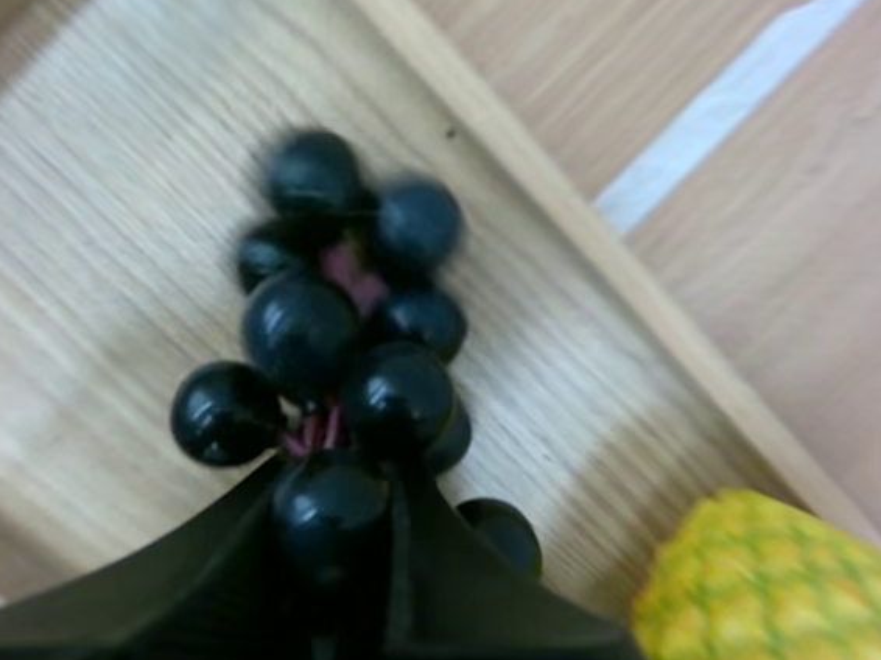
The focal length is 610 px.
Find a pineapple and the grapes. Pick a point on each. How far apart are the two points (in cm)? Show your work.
Pineapple: pixel (760, 595), depth ≈ 11.8 cm
Grapes: pixel (341, 352), depth ≈ 10.5 cm
Difference in the image plane ≈ 9.5 cm
Depth difference = 11.8 − 10.5 = 1.3 cm
Total distance = √(difference in the image plane² + depth difference²) = √(9.5² + 1.3²) = 9.6 cm
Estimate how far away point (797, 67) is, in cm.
14.5
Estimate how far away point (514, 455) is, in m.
0.150
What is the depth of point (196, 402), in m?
0.106
